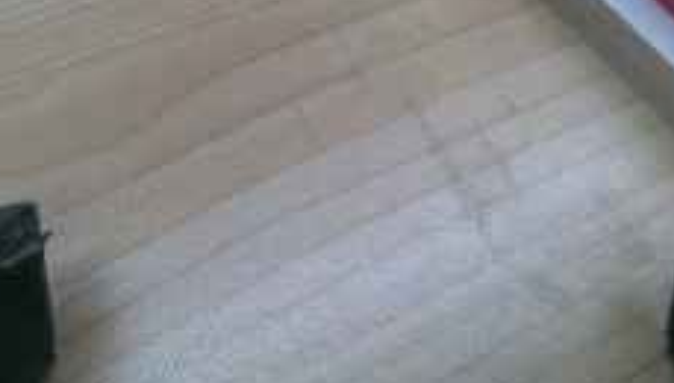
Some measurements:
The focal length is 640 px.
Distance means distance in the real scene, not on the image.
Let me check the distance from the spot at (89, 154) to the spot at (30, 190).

1.1 cm.

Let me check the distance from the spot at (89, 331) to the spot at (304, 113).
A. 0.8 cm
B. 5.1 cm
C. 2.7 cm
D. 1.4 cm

B. 5.1 cm

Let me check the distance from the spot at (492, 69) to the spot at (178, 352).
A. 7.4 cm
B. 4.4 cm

A. 7.4 cm

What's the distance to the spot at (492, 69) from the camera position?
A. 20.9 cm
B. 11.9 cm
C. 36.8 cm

B. 11.9 cm

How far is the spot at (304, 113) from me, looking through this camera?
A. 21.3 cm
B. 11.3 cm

B. 11.3 cm

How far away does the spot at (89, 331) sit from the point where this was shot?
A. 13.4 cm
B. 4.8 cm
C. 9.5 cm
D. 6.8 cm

C. 9.5 cm

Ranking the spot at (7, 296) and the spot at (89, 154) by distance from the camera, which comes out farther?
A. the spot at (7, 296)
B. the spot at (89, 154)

B. the spot at (89, 154)

